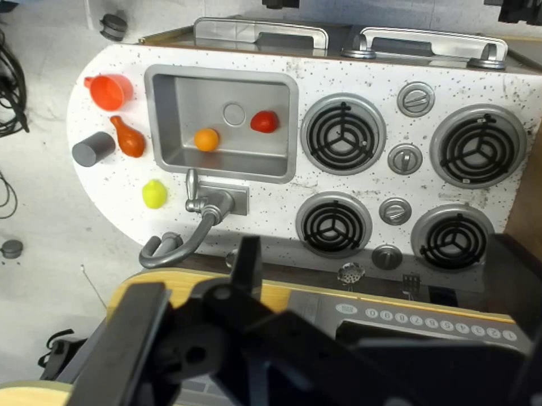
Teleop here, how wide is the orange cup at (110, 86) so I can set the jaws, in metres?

0.066 metres

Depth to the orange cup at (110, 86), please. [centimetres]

64.2 centimetres

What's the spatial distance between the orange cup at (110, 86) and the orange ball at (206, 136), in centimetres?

16.4 centimetres

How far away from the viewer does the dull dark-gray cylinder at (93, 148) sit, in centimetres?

67.5 centimetres

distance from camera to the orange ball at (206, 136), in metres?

0.723 metres

